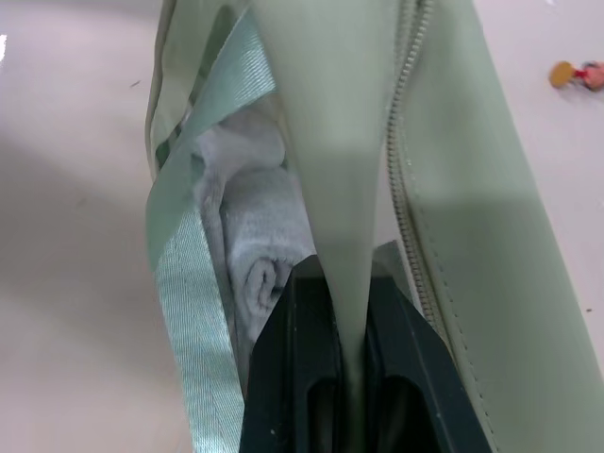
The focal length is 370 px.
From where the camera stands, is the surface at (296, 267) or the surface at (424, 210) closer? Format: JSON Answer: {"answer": "surface at (296, 267)"}
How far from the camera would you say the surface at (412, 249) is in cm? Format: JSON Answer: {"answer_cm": 9}
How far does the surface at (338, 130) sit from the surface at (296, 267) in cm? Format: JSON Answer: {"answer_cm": 3}
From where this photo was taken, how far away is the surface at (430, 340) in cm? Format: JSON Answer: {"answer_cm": 6}
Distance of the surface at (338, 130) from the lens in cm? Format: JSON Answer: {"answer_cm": 7}
